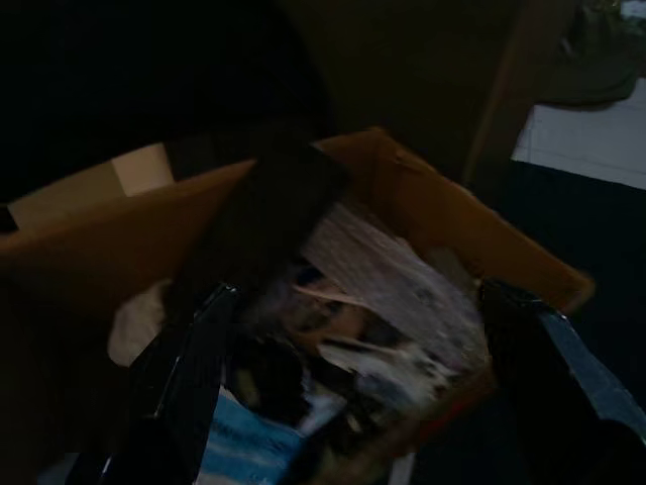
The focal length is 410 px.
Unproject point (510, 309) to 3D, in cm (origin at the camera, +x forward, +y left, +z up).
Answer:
(9.2, -4.1, -1.5)

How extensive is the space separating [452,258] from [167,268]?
0.311 metres

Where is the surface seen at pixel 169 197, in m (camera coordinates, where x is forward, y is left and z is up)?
(0.412, 0.158, 0.044)

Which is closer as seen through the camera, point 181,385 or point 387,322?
point 181,385

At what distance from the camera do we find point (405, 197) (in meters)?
0.474

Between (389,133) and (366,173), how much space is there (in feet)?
0.383

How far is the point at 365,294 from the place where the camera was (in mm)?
356

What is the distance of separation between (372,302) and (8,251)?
0.325m

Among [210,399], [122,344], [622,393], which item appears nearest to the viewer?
[622,393]

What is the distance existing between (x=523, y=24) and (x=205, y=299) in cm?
49.6

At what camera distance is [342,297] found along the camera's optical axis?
1.175ft

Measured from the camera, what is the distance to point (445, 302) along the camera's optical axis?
0.355m

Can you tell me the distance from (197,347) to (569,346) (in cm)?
7.0

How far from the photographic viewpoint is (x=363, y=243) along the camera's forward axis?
371mm

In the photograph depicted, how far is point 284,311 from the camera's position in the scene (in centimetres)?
36.7

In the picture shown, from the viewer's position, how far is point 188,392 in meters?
0.076

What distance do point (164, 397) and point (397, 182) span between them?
437mm

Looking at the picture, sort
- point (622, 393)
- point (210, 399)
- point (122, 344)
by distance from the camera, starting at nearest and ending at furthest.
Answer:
1. point (622, 393)
2. point (210, 399)
3. point (122, 344)

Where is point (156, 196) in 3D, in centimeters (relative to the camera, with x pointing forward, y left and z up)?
(41.0, 17.0, 4.4)

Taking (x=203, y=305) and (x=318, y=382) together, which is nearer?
(x=203, y=305)

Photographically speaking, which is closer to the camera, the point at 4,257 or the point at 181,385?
the point at 181,385

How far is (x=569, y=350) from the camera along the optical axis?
0.074 metres

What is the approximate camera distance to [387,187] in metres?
0.498
